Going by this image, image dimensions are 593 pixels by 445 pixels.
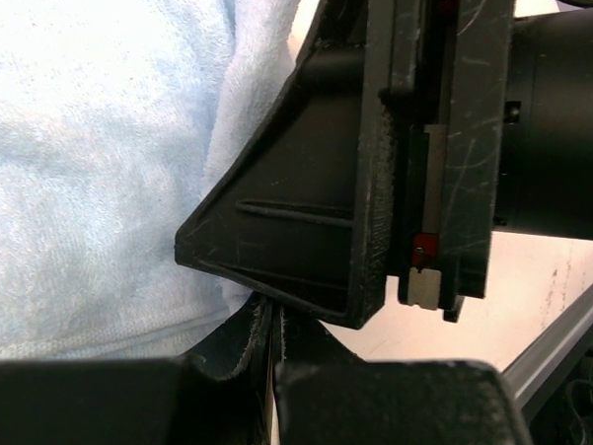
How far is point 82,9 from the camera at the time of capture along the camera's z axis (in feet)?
0.46

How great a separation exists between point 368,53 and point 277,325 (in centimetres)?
6.7

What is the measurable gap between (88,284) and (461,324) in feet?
0.71

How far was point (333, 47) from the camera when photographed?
0.309 feet

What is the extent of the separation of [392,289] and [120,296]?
0.15 m

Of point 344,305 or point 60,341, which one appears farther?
point 60,341

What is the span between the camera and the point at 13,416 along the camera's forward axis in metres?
0.03

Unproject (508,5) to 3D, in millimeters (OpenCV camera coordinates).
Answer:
(40, -41, 71)

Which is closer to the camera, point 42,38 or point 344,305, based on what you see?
point 344,305

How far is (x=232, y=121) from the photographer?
14.9 cm

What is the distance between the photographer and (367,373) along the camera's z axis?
0.109 ft

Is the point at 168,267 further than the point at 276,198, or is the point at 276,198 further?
the point at 168,267

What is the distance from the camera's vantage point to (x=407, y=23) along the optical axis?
7.7 cm

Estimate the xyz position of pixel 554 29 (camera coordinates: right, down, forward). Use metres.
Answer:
(0.057, -0.043, 0.084)

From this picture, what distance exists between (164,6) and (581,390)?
0.36m

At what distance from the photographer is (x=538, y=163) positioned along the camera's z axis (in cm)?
8.3

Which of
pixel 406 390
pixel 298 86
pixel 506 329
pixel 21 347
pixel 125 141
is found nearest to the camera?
pixel 406 390

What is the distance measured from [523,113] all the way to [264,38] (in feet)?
0.32

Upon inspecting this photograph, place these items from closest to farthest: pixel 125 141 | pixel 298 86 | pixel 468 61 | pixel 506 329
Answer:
pixel 468 61, pixel 298 86, pixel 125 141, pixel 506 329

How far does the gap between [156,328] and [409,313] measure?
144mm

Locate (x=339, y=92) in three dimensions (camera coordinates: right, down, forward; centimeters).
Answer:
(1.1, -3.3, 9.7)

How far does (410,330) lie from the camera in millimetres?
225

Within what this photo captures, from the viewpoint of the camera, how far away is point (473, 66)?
2.96 inches
